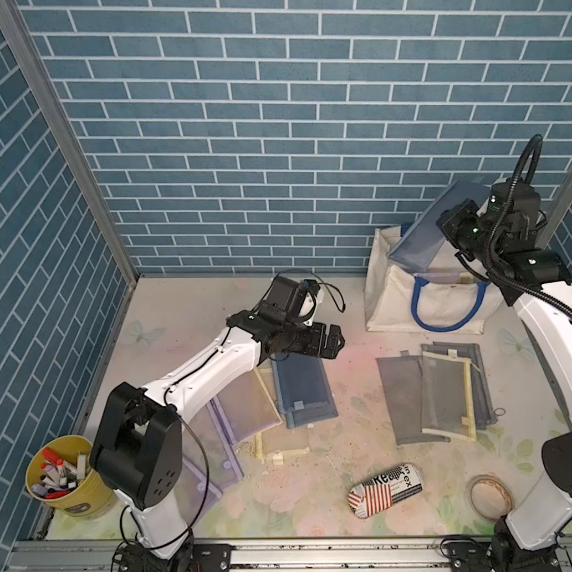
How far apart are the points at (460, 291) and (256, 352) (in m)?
0.56
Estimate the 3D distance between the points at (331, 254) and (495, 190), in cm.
66.4
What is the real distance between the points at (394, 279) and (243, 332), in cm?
47.0
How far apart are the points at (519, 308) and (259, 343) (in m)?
0.37
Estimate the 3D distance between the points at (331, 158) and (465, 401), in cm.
65.1
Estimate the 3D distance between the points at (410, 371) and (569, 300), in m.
0.54
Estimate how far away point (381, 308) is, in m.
1.04
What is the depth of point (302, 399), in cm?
94.6
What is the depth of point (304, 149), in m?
0.96
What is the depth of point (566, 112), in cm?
89.7
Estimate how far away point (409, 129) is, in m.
0.92
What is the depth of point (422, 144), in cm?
95.0
